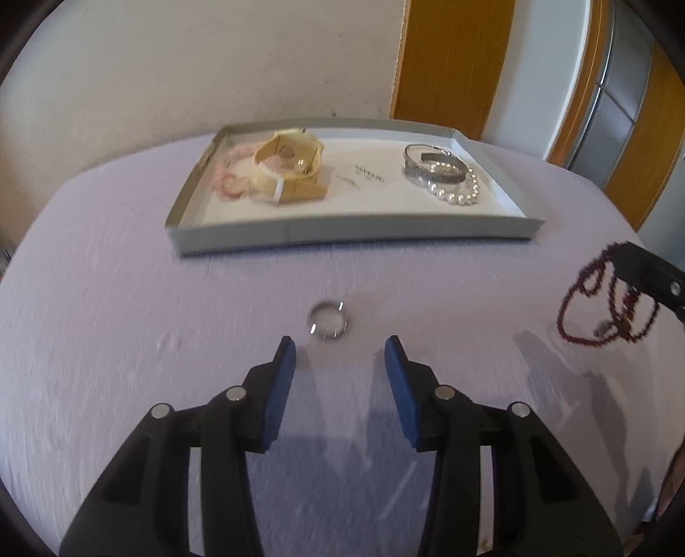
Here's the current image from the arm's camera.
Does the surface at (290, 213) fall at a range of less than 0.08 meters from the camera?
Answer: no
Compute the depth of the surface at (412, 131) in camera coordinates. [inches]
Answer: 11.3
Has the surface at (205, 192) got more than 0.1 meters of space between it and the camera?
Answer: yes
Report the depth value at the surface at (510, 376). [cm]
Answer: 12.3
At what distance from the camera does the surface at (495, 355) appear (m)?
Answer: 0.131
